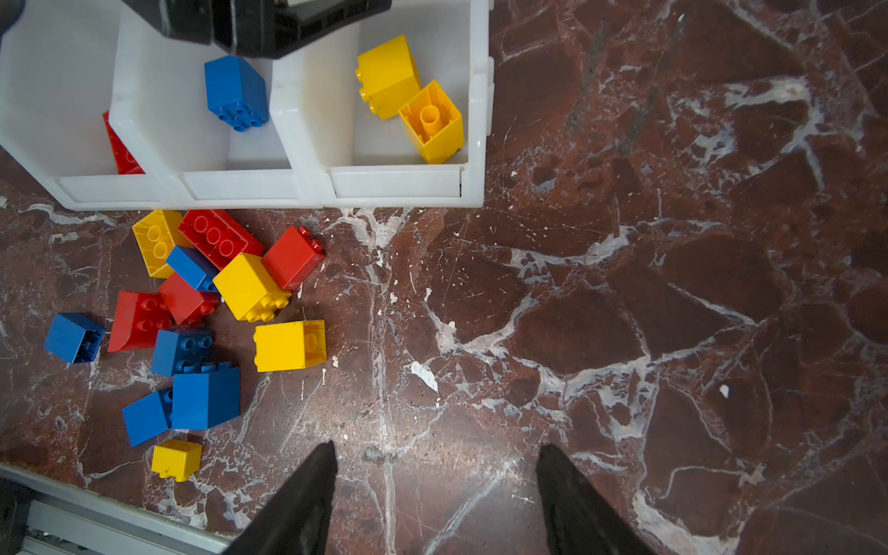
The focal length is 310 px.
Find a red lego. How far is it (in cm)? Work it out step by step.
Position in the image: (294, 257)
Edge pixels: (273, 278), (310, 238)
Apparent span = √((310 - 273)² + (278 - 238)²) = 54 px
Actual span ≈ 4.3 cm
Distance from the camera = focal length × actual span / apparent span = 310 × 4.3 / 54 = 24.7 cm
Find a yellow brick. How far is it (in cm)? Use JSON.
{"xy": [251, 292], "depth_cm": 23.7}
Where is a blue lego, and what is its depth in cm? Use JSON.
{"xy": [75, 336], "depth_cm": 28.1}
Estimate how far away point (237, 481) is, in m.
0.259
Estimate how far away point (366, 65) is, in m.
0.231
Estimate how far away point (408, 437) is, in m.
0.239
